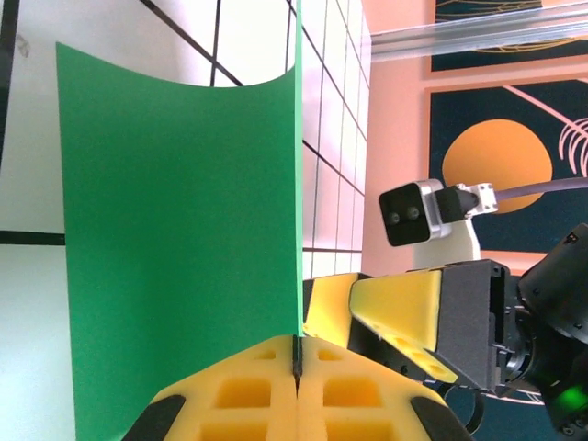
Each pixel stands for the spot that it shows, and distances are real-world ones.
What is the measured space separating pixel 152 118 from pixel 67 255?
0.058 metres

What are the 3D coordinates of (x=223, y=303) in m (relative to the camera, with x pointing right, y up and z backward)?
(-0.027, -0.031, -0.140)

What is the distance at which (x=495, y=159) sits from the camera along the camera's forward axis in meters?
0.671

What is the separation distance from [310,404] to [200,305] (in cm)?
8.8

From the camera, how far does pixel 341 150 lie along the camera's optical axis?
1.573 ft

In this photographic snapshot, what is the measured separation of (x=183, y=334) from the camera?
139 millimetres

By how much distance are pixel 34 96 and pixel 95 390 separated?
9.9cm

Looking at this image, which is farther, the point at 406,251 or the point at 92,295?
the point at 406,251

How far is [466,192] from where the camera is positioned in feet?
0.786

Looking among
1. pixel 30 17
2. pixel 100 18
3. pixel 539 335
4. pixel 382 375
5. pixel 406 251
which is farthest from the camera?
pixel 406 251

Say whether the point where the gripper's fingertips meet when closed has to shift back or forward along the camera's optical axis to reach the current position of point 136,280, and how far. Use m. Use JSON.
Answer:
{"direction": "forward", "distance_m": 0.041}

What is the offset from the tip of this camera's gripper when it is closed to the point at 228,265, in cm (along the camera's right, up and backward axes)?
(-2.6, 1.7, -4.8)

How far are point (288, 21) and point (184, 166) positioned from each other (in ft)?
0.689

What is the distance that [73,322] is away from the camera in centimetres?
12.4

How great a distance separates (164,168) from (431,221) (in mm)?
165

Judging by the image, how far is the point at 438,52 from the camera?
71.5cm

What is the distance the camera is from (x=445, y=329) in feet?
0.507

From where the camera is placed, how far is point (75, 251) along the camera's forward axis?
0.123 m

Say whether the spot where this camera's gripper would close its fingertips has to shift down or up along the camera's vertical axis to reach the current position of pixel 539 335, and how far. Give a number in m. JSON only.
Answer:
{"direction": "down", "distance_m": 0.034}

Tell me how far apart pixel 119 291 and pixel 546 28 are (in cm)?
81.8

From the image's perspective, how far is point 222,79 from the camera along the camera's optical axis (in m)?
0.206

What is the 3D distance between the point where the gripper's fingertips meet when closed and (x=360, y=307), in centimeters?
7.7

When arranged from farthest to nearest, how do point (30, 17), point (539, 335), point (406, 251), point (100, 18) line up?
point (406, 251) > point (539, 335) > point (100, 18) > point (30, 17)

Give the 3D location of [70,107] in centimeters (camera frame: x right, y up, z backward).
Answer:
(-7.4, 3.8, -11.9)

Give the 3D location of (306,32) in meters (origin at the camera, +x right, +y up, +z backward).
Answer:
(0.013, 0.177, -0.336)

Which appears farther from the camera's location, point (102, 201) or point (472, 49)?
point (472, 49)

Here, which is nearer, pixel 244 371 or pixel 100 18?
pixel 244 371
